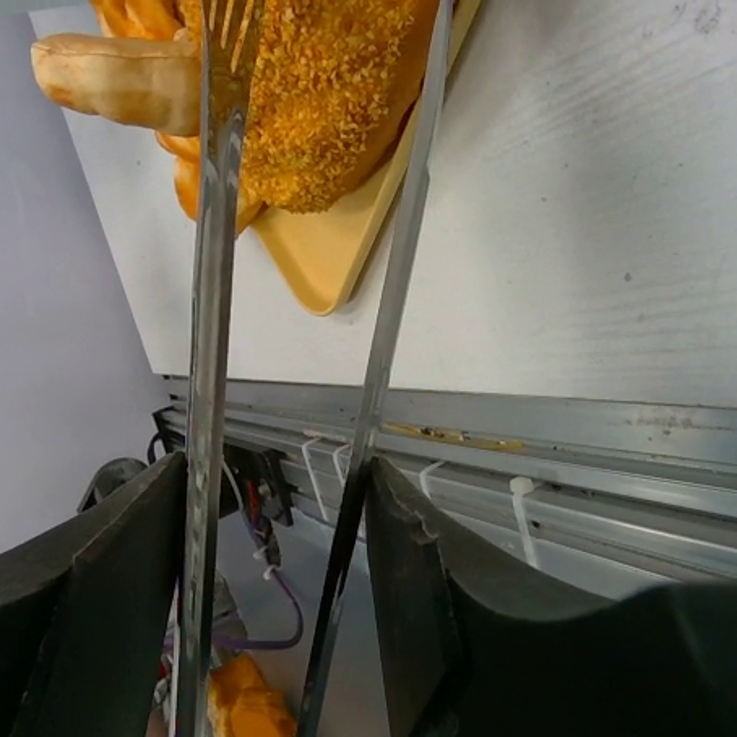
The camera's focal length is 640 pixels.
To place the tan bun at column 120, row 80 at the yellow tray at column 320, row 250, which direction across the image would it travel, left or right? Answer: Right.
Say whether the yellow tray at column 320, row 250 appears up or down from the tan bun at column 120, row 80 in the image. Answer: Down.
